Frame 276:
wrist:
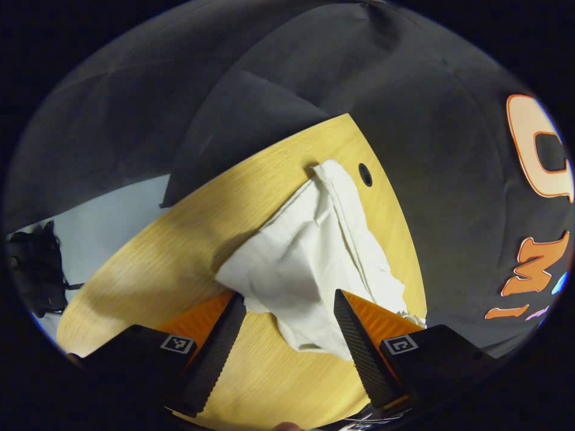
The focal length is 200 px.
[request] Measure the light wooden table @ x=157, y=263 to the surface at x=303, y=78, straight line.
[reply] 50.9 centimeters.
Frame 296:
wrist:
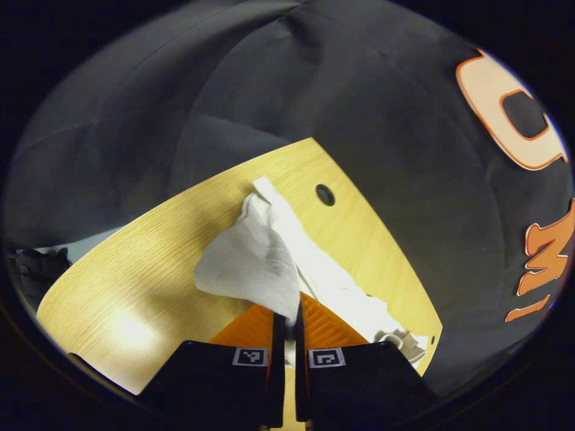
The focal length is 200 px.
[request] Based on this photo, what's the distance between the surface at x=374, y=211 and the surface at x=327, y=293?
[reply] 32.7 centimeters.
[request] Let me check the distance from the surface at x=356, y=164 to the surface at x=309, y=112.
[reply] 20.6 centimeters.
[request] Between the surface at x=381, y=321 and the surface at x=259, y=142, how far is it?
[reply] 59.3 centimeters.
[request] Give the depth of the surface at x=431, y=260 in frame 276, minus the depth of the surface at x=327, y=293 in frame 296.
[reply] 23.0 centimeters.
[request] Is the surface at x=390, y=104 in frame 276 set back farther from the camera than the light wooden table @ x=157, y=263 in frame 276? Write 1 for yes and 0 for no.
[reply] 1
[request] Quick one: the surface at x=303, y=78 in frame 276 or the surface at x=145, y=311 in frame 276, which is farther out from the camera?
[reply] The surface at x=303, y=78 in frame 276.
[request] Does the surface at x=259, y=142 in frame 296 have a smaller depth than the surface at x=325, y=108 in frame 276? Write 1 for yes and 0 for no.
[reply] 0
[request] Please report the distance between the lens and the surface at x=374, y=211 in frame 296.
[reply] 50.2 centimeters.
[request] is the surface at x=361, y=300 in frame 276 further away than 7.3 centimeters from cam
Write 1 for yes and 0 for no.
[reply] 1
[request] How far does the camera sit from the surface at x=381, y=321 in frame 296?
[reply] 30.8 centimeters.
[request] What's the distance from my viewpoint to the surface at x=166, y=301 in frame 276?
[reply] 10.5 centimeters.
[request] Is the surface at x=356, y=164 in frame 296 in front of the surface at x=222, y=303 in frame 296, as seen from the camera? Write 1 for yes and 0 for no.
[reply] 0
